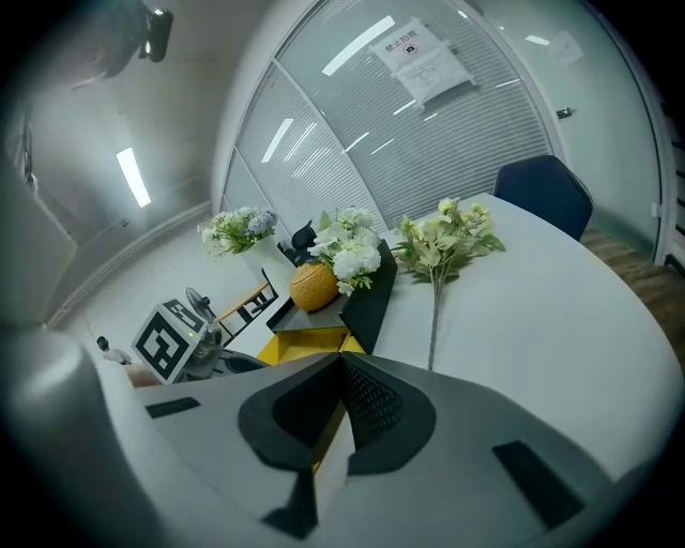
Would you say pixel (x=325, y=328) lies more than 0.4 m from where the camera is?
No.

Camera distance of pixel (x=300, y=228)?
1.64 m or so.

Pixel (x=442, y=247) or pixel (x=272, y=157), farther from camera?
It would be pixel (x=272, y=157).

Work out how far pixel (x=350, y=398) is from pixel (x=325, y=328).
Looks like 0.12 m.

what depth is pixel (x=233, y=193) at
It's 2.05 m away.

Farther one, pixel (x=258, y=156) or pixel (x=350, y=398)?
Pixel (x=258, y=156) is deeper.

